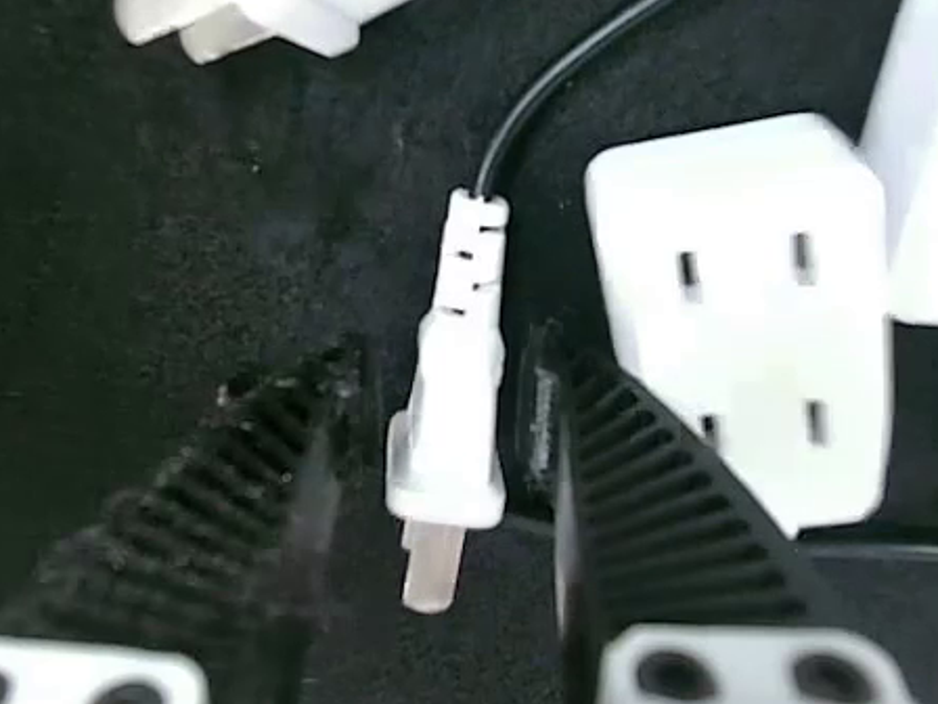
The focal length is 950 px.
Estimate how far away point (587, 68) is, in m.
0.112
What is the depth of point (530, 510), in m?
0.140
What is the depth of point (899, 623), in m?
0.145
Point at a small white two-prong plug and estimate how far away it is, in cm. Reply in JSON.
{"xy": [447, 482], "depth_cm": 11.5}
